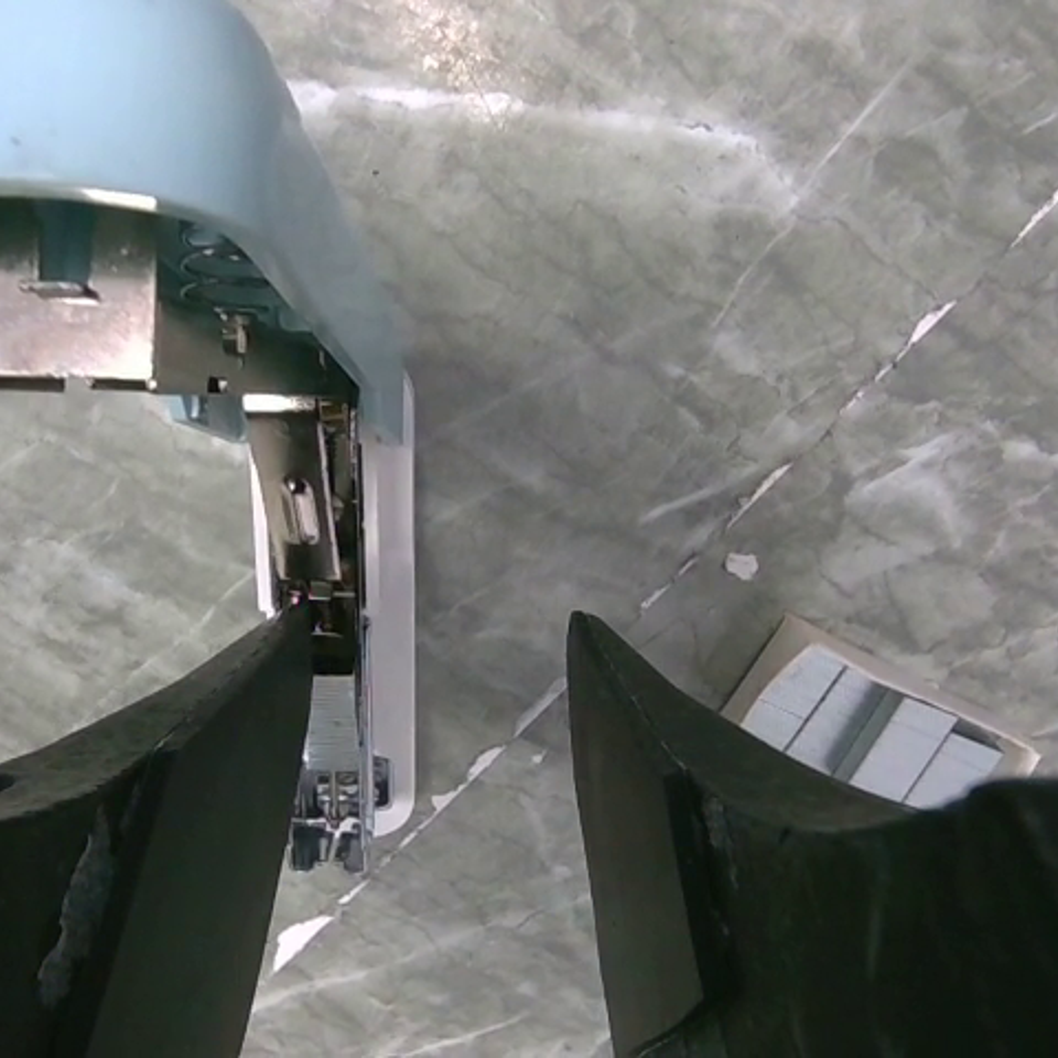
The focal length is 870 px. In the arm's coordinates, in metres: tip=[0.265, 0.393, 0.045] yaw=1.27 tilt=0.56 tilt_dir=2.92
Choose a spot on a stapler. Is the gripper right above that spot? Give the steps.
Stapler: at (100, 166)
Where the gripper would land: (447, 569)
Offset right in the picture ≈ -0.011 m
Offset up in the picture ≈ 0.068 m
Picture right, in the arm's axes = (cos(yaw), sin(yaw)) = (cos(1.27), sin(1.27)) = (0.296, 0.955)
Picture up, in the arm's axes = (-sin(yaw), cos(yaw)) = (-0.955, 0.296)
Move = offset right × picture right + offset up × picture up = -0.011 × (0.296, 0.955) + 0.068 × (-0.955, 0.296) = (-0.068, 0.010) m
New position = tip + move = (0.265, 0.393) + (-0.068, 0.010) = (0.197, 0.403) m
Distance to move = √((-0.068)² + 0.010²) = 0.069 m
Lined up (within 0.02 m)? 0.069 ≥ 0.02, so no
